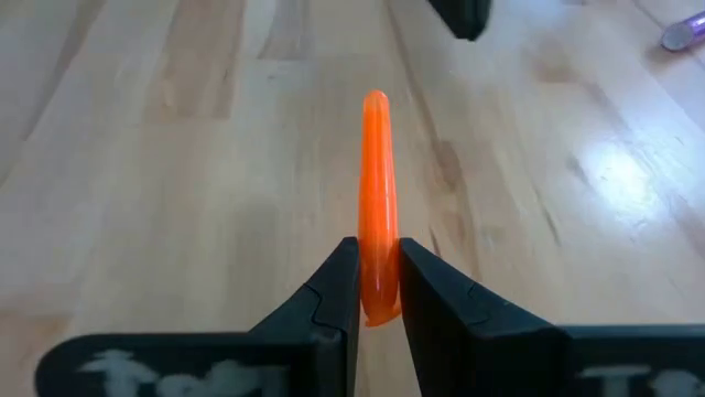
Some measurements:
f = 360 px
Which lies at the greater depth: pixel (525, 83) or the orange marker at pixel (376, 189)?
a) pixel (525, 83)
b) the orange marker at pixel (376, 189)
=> a)
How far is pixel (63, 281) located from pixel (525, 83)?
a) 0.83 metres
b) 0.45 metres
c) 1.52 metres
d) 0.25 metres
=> d)
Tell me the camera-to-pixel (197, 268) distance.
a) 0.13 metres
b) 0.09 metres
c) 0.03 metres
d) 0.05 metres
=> a)
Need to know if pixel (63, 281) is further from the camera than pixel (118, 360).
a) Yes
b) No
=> a)
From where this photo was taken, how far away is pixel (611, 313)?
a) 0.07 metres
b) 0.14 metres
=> b)
